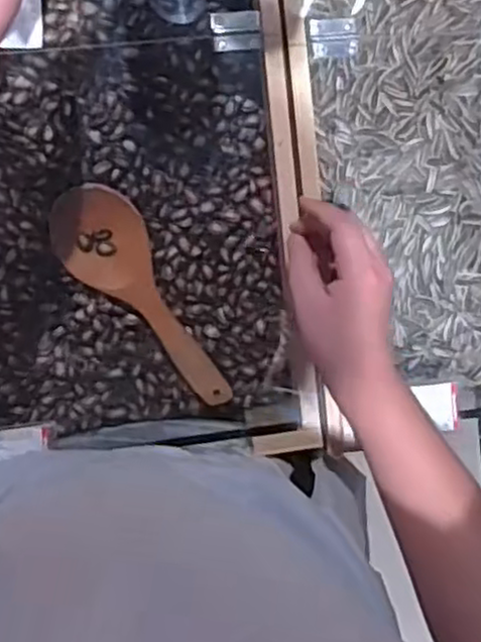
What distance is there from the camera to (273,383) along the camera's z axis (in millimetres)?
671

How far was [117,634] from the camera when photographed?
34.8 cm

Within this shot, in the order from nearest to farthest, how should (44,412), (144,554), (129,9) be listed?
(144,554) < (129,9) < (44,412)

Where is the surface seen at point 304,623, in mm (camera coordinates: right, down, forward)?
(31, 139, 363)

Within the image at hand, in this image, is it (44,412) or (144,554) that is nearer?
(144,554)

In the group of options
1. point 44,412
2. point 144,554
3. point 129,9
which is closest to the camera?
point 144,554

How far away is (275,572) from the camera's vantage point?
1.333ft

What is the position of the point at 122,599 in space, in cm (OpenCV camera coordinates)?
(-5.4, 12.9, 37.4)

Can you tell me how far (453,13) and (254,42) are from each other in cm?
18.4

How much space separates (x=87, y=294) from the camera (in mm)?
644

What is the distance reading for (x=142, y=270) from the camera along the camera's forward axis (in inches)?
25.20

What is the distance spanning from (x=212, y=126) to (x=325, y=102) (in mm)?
100

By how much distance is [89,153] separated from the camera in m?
0.608

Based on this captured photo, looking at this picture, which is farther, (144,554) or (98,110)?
(98,110)

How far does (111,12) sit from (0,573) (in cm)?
42.2

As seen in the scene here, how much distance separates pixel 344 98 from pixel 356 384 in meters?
0.254

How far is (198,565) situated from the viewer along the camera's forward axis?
40.8 cm

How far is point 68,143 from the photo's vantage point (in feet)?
1.982

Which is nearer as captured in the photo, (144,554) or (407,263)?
(144,554)

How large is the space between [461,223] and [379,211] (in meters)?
0.078

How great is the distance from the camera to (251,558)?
1.373 feet

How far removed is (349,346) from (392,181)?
7.07 inches

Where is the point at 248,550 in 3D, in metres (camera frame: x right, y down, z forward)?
(0.006, 0.125, 0.428)
